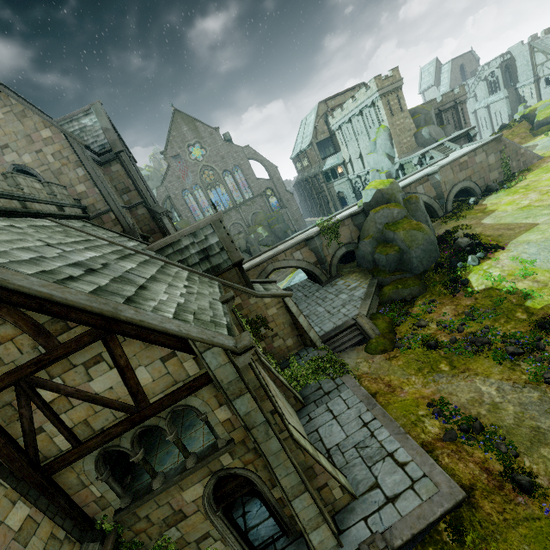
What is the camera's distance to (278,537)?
903 centimetres

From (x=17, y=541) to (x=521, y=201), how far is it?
3415 centimetres

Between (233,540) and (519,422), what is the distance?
10.7 meters

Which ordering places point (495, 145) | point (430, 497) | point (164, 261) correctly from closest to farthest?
1. point (430, 497)
2. point (164, 261)
3. point (495, 145)

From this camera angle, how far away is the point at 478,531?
7.76 meters

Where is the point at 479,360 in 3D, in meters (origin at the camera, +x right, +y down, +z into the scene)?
(9.72, 4.06, 13.05)

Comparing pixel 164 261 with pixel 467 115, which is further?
pixel 467 115

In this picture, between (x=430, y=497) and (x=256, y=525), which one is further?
(x=256, y=525)

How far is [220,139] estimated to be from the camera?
174 ft

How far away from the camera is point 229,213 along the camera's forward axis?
55.8 metres

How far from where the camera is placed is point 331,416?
491 inches

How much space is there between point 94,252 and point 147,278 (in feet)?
8.95

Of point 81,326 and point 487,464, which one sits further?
point 487,464

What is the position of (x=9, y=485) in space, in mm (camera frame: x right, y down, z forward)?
(-5912, 4686, 6133)

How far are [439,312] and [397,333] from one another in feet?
9.68

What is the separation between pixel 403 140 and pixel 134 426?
4375 centimetres

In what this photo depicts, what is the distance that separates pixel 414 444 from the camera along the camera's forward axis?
9.84 m

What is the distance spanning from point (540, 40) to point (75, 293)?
8698 cm

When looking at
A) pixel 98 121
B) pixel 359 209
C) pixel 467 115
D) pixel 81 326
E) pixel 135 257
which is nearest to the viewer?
pixel 81 326

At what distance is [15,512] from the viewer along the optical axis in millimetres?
5949

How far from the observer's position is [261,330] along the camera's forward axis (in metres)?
17.5

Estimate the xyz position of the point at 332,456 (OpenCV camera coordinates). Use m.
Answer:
(2.24, 7.11, 10.76)

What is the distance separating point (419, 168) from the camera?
114ft
